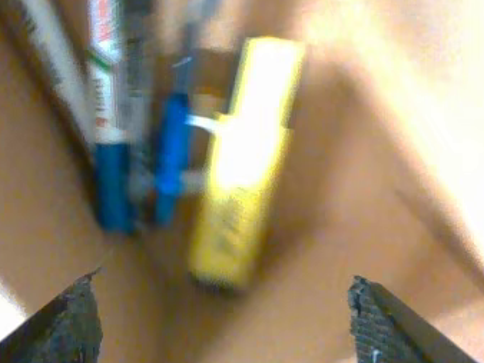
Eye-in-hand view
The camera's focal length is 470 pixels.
Operator: Which way, and how far, should the hand shift sideways to be centered on the yellow highlighter at (251, 130), in millimetres?
Robot: right: 9 millimeters
Operator: Project the fingertip-to-yellow highlighter at (251, 130) vector onto the approach axis: how long is it?
a) 111 millimeters
b) 74 millimeters
c) 49 millimeters
d) 33 millimeters
Robot: a)
